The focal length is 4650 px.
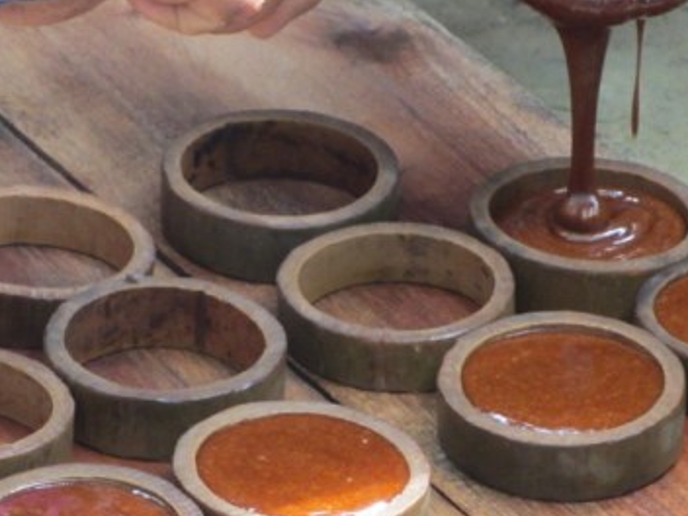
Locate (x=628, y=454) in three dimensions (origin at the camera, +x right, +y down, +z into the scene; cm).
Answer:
(24, 16, 386)

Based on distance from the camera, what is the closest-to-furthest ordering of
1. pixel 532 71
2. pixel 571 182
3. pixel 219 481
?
pixel 219 481 < pixel 571 182 < pixel 532 71

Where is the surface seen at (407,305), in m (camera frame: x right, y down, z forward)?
(0.06, 0.04, 4.36)

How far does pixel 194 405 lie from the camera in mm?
3923

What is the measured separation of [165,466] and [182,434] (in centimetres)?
6

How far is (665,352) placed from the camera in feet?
13.3

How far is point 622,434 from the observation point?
385cm

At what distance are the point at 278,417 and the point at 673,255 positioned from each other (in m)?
0.57

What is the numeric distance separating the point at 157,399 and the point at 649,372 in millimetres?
441

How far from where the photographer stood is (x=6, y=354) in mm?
4000

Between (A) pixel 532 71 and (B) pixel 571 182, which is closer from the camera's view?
(B) pixel 571 182

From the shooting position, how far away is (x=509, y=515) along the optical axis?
12.7ft

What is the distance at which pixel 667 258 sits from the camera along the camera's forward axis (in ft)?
14.1

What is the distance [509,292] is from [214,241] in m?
0.32

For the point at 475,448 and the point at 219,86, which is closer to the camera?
the point at 475,448

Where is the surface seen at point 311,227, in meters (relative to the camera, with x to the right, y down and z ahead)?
(-0.03, -0.03, 4.35)

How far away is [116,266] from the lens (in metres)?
4.39

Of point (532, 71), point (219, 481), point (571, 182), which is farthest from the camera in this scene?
point (532, 71)

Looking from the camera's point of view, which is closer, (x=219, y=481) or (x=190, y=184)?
(x=219, y=481)

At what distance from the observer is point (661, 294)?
4249mm

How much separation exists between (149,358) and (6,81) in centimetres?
75

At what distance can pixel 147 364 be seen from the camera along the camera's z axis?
4190 mm

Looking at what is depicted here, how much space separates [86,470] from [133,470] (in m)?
0.04
